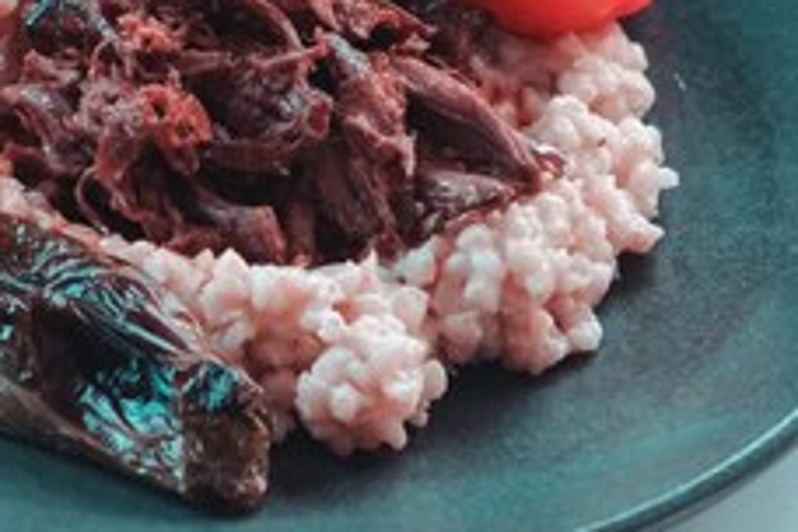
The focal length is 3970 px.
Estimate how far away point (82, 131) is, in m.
0.705
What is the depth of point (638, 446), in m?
0.646
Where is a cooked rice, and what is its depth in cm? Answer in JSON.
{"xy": [285, 313], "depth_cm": 66.6}
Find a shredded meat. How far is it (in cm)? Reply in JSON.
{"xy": [250, 85], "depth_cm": 71.6}
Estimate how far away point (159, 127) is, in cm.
70.1
